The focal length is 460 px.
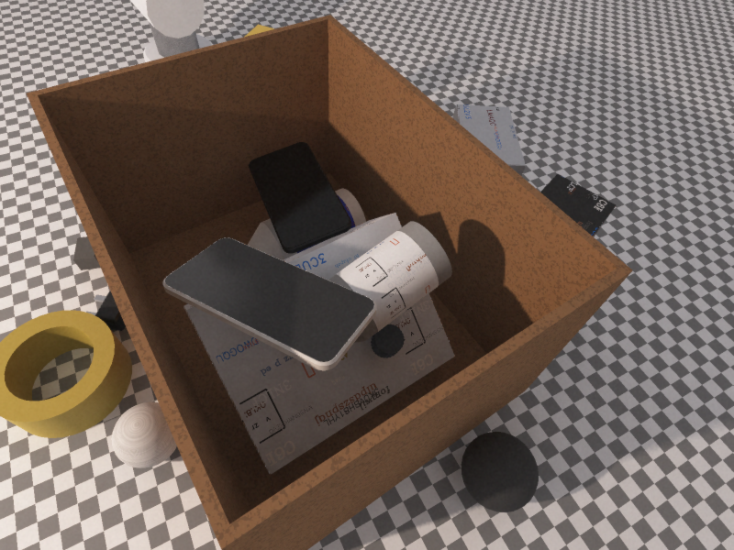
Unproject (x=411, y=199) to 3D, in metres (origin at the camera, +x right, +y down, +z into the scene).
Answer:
(0.049, -0.083, 0.511)

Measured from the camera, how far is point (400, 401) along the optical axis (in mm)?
480

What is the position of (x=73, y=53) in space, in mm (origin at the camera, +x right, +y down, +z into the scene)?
(-514, -389, 814)

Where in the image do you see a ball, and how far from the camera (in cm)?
(499, 471), 38.6 cm

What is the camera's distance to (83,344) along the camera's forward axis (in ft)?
1.603

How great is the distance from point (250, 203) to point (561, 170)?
465mm

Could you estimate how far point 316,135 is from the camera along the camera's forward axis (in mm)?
605

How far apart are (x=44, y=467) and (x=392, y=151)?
455 mm

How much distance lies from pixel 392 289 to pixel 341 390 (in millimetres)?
113

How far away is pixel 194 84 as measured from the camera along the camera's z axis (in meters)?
0.463

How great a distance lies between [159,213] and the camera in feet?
1.806

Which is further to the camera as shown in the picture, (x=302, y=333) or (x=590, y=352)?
(x=590, y=352)

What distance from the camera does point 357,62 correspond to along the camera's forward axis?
48.4 cm

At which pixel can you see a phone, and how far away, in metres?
(273, 302), 0.337 metres

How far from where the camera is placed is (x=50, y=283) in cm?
54.0

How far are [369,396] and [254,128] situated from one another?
13.12 inches

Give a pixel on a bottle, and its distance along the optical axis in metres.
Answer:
(396,273), 0.364 metres

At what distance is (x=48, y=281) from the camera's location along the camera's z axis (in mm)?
542

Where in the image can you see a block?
(84, 255)

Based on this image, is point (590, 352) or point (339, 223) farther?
point (590, 352)

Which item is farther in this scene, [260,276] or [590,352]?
[590,352]
